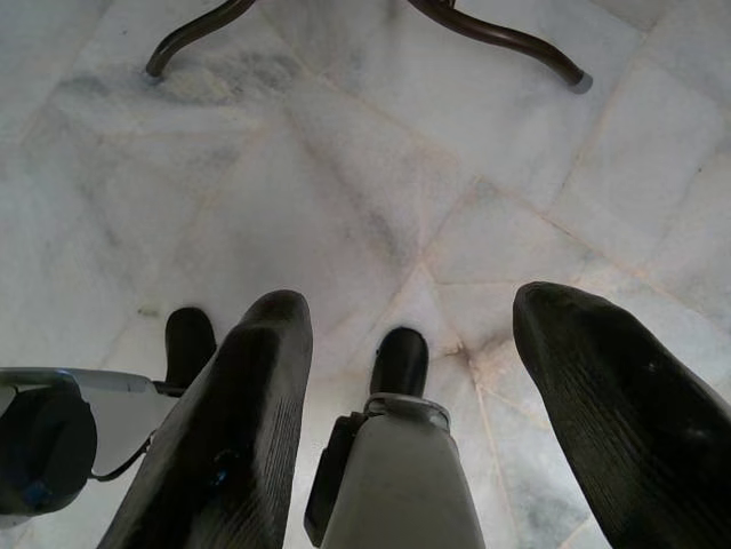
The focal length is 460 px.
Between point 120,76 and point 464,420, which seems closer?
point 464,420

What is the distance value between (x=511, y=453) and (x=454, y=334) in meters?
0.175

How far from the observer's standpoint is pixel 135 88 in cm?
71.2

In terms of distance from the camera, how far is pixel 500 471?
621 mm

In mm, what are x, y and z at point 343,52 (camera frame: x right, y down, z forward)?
(-34, -327, 681)

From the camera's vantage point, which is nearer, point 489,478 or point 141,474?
point 141,474

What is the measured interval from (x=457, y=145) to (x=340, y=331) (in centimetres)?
31.1

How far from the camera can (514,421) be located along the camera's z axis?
0.623m

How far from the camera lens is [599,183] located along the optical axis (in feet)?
2.091

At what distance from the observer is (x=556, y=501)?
0.613 meters

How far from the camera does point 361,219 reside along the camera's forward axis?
662mm

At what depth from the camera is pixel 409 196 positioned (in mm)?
658

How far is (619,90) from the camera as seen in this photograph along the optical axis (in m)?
0.644

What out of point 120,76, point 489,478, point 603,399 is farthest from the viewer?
point 120,76

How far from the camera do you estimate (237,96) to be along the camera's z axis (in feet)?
2.272

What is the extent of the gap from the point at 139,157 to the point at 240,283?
253mm

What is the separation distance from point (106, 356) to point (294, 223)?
0.342 meters

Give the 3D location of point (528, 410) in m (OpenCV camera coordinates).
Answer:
(0.218, 0.185, 0.623)

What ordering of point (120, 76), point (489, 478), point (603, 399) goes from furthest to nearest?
point (120, 76), point (489, 478), point (603, 399)

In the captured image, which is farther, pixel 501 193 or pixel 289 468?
pixel 501 193

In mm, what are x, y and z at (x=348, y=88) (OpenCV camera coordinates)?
(-26, -270, 677)

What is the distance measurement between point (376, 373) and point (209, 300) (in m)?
0.264

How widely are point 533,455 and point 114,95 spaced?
813mm
